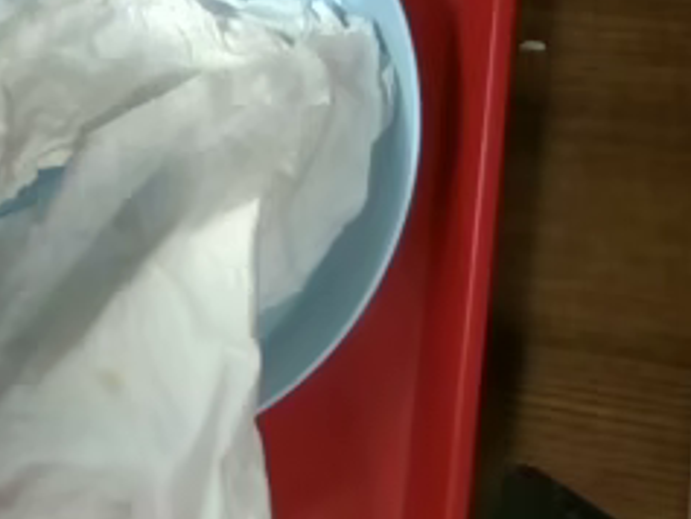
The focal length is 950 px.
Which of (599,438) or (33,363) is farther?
(599,438)

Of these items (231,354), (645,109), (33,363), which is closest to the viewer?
(231,354)

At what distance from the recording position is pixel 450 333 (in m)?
0.255

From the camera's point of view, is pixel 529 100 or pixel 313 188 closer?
pixel 313 188

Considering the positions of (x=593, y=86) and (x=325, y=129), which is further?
(x=593, y=86)

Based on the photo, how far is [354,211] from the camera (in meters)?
0.242

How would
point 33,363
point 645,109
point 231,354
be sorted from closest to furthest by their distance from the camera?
point 231,354 → point 33,363 → point 645,109

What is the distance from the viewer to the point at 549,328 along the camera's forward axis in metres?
0.267

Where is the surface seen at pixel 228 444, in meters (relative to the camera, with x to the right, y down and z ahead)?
(-0.027, 0.042, 0.223)

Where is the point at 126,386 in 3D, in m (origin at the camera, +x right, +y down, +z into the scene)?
(-0.052, 0.031, 0.226)

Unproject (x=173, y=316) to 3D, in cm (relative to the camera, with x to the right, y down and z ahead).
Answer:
(-3.9, 1.3, 21.6)

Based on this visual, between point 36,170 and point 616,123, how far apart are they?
6.01 inches

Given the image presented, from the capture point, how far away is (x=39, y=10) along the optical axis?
259mm

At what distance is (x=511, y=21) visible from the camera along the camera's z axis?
0.247 meters

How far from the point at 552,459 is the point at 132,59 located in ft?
0.498

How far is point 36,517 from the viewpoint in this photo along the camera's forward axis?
24.6 centimetres

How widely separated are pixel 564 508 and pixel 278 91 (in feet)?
0.530

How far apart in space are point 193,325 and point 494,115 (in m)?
0.093

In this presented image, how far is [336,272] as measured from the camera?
249 millimetres

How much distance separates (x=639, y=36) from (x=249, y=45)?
0.329 ft

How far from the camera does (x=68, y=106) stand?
0.820ft

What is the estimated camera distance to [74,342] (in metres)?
0.228

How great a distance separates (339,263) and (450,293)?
0.029m
